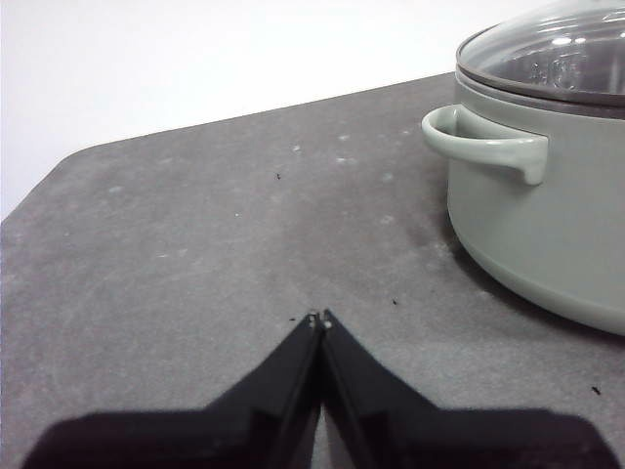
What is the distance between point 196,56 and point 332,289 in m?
0.541

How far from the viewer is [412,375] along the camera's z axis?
10.02 inches

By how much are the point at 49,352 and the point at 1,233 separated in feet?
0.890

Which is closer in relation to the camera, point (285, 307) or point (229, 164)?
point (285, 307)

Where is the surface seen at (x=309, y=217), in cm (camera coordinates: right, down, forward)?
(-1.0, -1.7, 42.6)

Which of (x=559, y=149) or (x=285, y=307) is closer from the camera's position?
(x=559, y=149)

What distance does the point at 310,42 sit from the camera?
0.722m

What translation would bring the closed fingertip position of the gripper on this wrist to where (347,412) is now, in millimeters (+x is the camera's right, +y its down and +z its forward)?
(5, 6, -50)

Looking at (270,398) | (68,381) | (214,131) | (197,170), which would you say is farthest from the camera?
(214,131)

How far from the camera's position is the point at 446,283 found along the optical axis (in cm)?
31.4

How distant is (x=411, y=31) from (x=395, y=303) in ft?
1.901

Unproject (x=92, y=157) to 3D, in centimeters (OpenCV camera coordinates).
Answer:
(-35.8, -12.2, 70.1)

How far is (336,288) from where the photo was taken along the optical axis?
330 mm

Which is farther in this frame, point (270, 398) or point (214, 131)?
point (214, 131)

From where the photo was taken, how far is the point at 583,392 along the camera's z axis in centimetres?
22.8

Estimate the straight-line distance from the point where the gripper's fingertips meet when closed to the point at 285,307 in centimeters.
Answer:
19.3

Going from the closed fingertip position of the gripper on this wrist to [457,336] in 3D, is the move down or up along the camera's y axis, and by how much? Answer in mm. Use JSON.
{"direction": "down", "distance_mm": 35}

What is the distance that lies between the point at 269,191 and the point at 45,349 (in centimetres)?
25.4

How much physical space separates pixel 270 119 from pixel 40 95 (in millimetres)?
362

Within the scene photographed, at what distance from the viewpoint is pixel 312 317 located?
0.403ft

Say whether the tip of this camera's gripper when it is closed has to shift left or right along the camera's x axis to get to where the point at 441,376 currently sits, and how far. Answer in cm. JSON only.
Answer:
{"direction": "right", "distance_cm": 6.9}

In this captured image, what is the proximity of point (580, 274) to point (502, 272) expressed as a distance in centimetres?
4.9

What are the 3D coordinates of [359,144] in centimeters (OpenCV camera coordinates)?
(5.0, -11.5, 55.8)

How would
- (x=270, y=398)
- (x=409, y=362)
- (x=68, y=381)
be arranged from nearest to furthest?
1. (x=270, y=398)
2. (x=409, y=362)
3. (x=68, y=381)

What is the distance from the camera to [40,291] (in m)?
0.394

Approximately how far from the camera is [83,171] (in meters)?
0.652

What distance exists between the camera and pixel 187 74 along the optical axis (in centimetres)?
72.1
